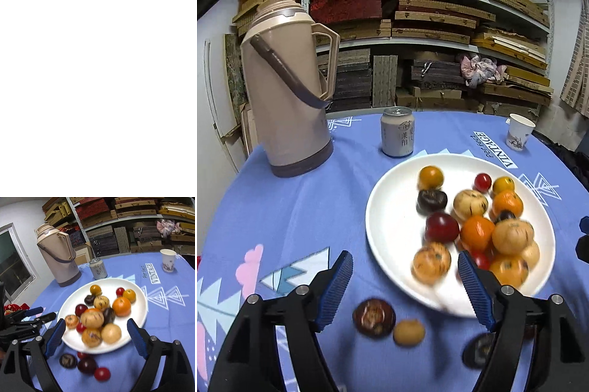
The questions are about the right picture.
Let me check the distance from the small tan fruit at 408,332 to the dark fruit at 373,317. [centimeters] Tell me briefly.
Around 3.5 cm, point to point.

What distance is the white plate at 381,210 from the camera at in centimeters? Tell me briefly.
Maybe 23.3 cm.

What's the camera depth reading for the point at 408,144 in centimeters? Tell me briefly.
Estimated at 35.1 cm.

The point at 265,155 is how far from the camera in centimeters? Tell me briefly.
Depth: 40.4 cm.

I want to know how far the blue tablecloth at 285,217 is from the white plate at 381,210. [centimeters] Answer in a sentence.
I get 16.1 cm.

